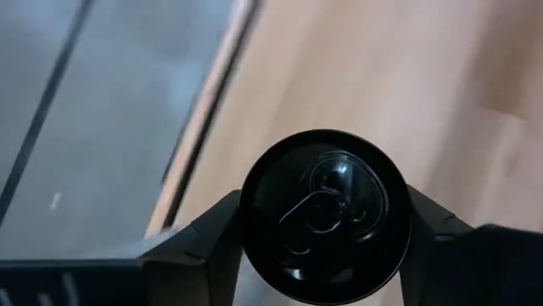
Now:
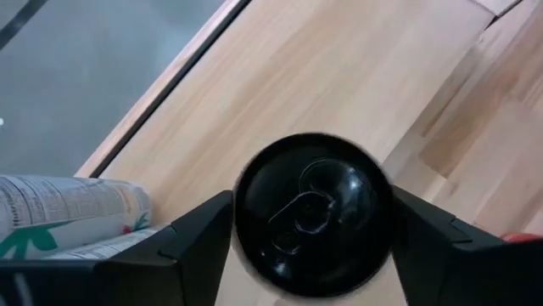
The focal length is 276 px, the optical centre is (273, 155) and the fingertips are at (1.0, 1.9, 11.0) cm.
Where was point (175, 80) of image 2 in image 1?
[211, 105]
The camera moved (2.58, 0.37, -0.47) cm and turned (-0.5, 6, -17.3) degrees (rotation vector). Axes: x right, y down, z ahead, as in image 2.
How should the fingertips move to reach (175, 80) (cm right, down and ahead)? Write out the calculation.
Match in image 1: (211, 105)
Lens distortion: small
Without the rotation = (211, 105) rotated by (0.5, -6, 17.3) degrees = (199, 80)
Parallax in x = 199 - 175 = 24 px
Pixels from centre = 199 - 273 = -74 px
Depth = (focal length * move right - pixels from centre * move ahead) / parallax = (276 * 2.58 - (-74) * (-0.47)) / 24 = (712.08 - 34.78) / 24 = 677.3 / 24 = 28.2 cm
Right of the camera = (x - centre x) * depth / focal length = (175 - 273) * 28.2 / 276 = -10.0 cm
Down from the camera = (y - centre y) * depth / focal length = (80 - 155) * 28.2 / 276 = -7.7 cm
Offset = (right, down, depth) - fingertips = (-10.0, -7.7, 28.2) - (1.0, 1.9, 11.0) = (-11.0, -9.6, 17.2) cm
Between the fingers? no
